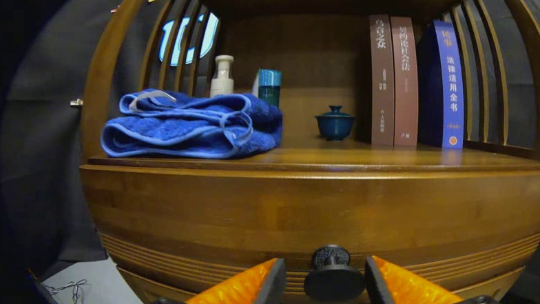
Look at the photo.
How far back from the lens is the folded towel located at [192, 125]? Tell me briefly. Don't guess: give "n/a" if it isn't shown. 18.5cm.
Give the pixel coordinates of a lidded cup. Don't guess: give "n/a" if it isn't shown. [334, 124]
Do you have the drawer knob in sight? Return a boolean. true
